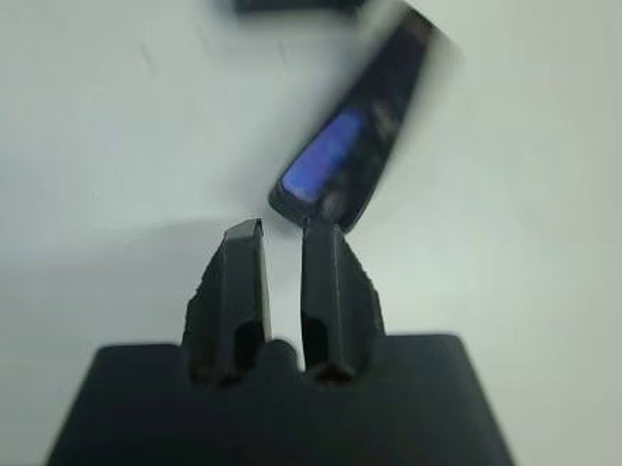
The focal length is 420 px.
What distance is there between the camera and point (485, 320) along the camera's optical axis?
16.7 centimetres

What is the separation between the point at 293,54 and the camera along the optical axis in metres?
0.154

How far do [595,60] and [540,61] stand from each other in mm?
28

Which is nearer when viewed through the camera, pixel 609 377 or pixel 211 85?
pixel 211 85

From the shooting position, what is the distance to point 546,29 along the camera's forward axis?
181mm

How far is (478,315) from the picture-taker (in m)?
0.167

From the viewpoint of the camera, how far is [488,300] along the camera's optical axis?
0.168m

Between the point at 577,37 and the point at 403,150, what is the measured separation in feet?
0.314

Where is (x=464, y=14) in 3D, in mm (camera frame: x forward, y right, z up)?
(172, 60, 86)

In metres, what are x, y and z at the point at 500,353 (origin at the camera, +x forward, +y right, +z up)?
(0.168, 0.074, -0.047)

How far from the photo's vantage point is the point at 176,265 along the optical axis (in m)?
0.139

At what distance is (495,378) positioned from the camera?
6.57 inches

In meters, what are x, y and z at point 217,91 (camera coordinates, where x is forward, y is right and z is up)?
(0.146, -0.032, 0.049)

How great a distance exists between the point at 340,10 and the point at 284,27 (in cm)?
2.1

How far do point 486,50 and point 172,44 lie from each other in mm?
121

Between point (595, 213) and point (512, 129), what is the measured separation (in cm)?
5.2

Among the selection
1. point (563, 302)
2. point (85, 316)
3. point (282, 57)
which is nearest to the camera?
point (85, 316)

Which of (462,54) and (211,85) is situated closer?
(211,85)

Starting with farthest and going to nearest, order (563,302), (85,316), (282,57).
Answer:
(563,302) > (282,57) > (85,316)

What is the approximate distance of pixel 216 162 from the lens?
5.68 inches

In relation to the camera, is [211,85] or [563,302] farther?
[563,302]

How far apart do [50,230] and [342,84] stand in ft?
0.368

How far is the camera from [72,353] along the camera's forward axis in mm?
129
